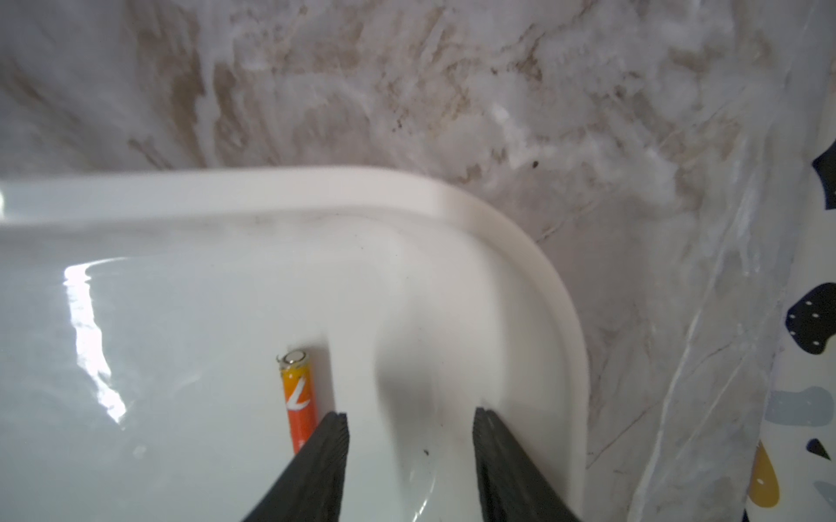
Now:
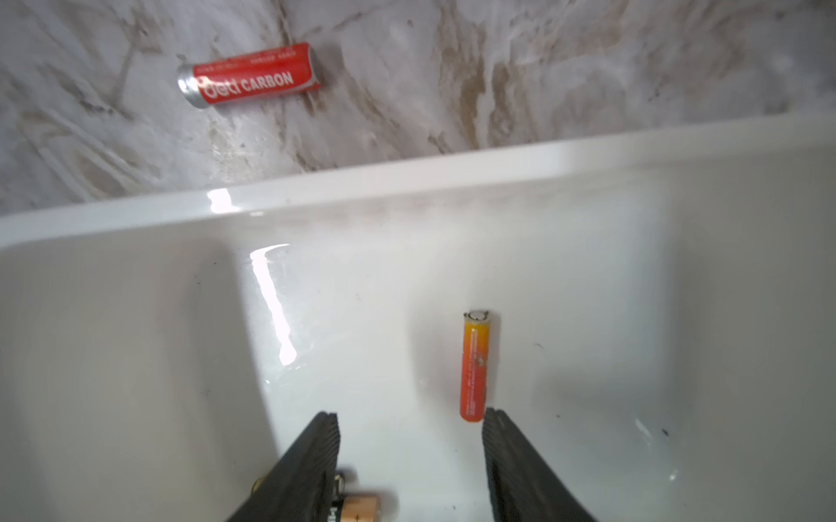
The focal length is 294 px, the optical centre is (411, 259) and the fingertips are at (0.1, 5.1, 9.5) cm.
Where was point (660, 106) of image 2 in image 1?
[404, 138]
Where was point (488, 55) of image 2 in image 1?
[205, 51]
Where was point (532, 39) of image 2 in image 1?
[260, 43]
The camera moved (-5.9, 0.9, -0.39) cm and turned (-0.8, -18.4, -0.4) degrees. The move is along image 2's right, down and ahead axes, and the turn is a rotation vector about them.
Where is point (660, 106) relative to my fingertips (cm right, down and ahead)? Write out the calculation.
In image 1: (404, 138)
Lens distortion: small
With the camera's turn undone = (404, 138) rotated by (0.8, 18.4, 0.4) degrees = (502, 128)
Disparity in x = 502 - 660 = -158 px
Pixels from centre = 502 - 411 = 91 px
Depth = (focal length * move right - pixels from centre * move ahead) / disparity = (294 * (-5.9) - 91 * (-0.39)) / (-158) = (-1734.6 - (-35.49)) / (-158) = -1699.11 / (-158) = 10.8 cm
Right of the camera: about 9.2 cm
Down from the camera: about -5.2 cm
Offset = (right, down, depth) - fingertips = (9.2, -5.2, 10.8) - (0.1, 5.1, 9.5) = (9.1, -10.3, 1.3) cm
Between the fingers? no
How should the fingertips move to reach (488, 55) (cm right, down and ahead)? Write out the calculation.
In image 1: (205, 51)
Lens distortion: small
With the camera's turn undone = (205, 51) rotated by (0.8, 18.4, 0.4) degrees = (323, 75)
Disparity in x = 323 - 488 = -165 px
Pixels from centre = 323 - 411 = -88 px
Depth = (focal length * move right - pixels from centre * move ahead) / disparity = (294 * (-5.9) - (-88) * (-0.39)) / (-165) = (-1734.6 - 34.32) / (-165) = -1768.92 / (-165) = 10.7 cm
Right of the camera: about 2.8 cm
Down from the camera: about -6.9 cm
Offset = (right, down, depth) - fingertips = (2.8, -6.9, 10.7) - (0.1, 5.1, 9.5) = (2.7, -12.0, 1.2) cm
Between the fingers? no
